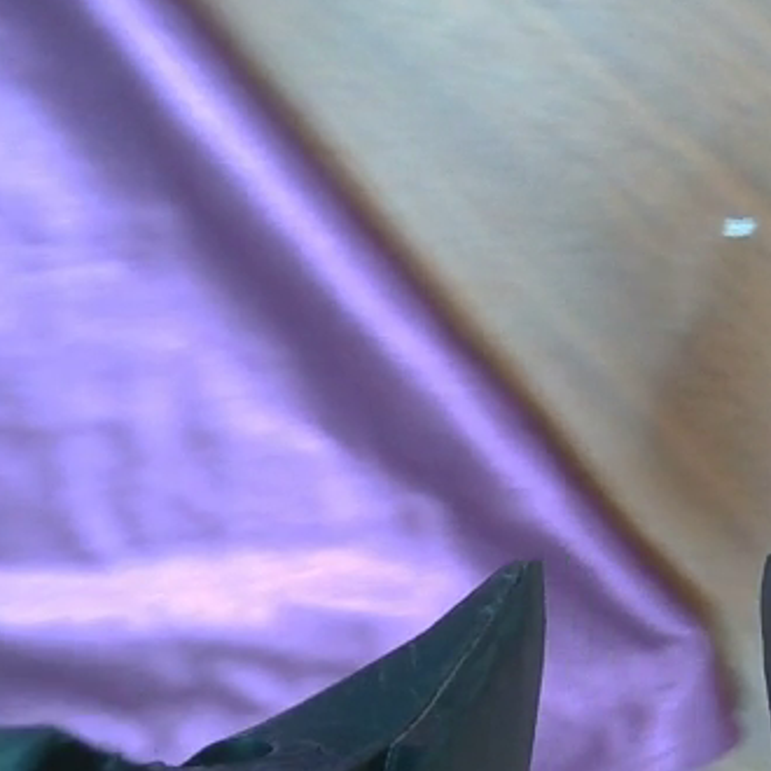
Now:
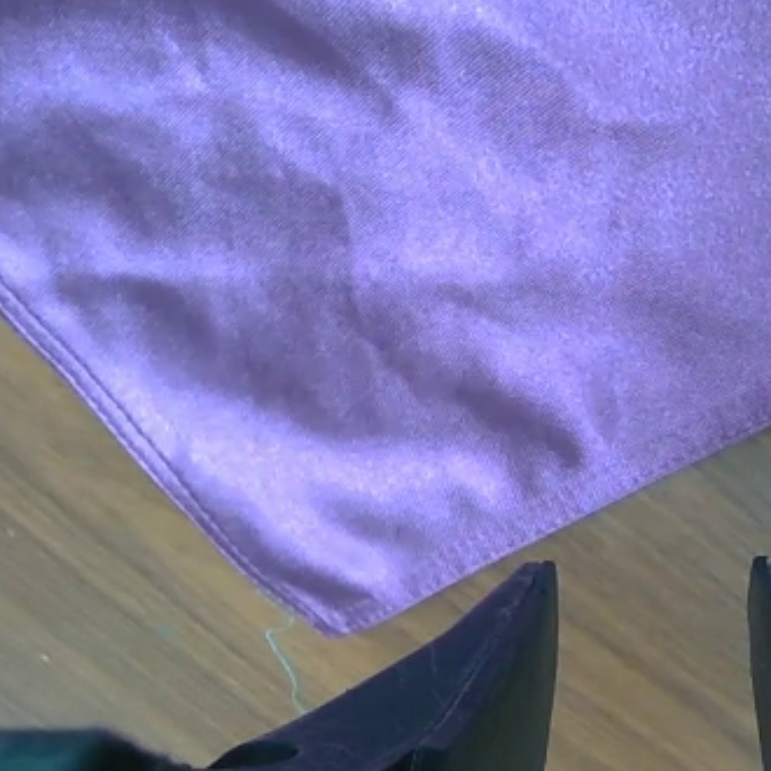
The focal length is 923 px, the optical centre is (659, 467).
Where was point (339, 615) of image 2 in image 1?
out of view
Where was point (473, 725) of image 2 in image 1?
on the gripper
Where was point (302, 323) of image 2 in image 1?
out of view
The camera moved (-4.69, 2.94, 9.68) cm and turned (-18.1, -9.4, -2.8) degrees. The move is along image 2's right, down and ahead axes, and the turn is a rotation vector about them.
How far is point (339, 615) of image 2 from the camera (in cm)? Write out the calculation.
Same point in image 1: out of view, so can't triangulate
Depth by eye ≈ 22.6 cm
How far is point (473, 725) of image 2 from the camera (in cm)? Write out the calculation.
Same point in image 1: it moves with the camera, so can't triangulate
Depth by eye ≈ 8.3 cm
